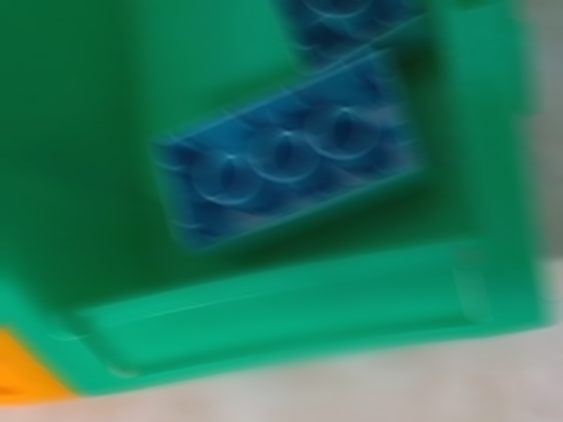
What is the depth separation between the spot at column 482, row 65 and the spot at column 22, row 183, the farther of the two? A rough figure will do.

2 inches

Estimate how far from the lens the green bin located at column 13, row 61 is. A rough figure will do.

7 inches

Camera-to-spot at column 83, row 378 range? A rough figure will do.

7 inches

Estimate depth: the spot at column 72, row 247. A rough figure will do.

7 inches

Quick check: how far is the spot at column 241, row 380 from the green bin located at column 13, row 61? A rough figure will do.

4 inches

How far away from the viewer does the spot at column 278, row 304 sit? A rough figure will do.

6 inches

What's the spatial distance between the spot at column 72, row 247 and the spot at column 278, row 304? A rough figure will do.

2 inches

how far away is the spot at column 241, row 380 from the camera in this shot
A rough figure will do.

8 inches

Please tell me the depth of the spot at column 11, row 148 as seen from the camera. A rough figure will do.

7 inches

